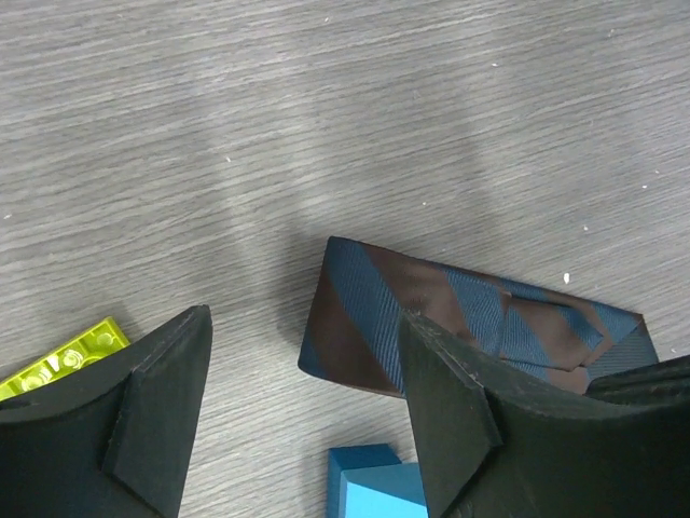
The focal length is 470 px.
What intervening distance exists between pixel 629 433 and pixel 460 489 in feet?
0.172

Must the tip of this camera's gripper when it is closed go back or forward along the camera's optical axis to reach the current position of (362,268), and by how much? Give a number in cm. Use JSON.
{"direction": "forward", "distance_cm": 3.7}

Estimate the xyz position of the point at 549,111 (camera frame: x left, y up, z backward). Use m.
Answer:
(-0.106, 0.077, -0.251)

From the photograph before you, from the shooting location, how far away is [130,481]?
3.20 inches

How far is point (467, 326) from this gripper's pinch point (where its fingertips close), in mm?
74

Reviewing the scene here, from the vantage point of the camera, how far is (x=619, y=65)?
0.856 feet

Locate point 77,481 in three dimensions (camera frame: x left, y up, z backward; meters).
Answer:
(0.038, -0.031, -0.062)

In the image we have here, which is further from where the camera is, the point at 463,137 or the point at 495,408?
the point at 463,137

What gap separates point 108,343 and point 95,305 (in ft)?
0.059

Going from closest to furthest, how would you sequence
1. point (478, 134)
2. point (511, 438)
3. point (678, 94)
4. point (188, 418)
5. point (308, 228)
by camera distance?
point (511, 438)
point (188, 418)
point (308, 228)
point (478, 134)
point (678, 94)

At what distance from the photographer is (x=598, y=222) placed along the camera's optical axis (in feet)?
0.880

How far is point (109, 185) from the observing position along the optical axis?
0.620 ft

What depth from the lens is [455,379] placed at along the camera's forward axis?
0.302ft

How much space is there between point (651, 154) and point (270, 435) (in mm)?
259

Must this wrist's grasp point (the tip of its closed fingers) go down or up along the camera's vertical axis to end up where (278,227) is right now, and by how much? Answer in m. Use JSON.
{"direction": "up", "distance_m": 0.033}

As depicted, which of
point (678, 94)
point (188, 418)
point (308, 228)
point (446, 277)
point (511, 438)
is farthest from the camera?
point (678, 94)

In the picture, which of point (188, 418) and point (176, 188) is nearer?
point (188, 418)

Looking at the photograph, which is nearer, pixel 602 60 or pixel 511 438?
pixel 511 438

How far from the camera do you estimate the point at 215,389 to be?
0.695 ft

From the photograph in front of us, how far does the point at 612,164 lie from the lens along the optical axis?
26.7cm

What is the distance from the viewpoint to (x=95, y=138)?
0.608ft

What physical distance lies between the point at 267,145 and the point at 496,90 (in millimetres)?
120

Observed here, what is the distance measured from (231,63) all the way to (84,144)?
0.071m

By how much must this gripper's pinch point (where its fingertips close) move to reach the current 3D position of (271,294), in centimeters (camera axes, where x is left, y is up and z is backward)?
(2.0, 0.2, -6.7)

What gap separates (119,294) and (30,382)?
1.90 inches

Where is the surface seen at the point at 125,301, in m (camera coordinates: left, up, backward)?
(0.096, -0.019, -0.196)

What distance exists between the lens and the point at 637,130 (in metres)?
0.269
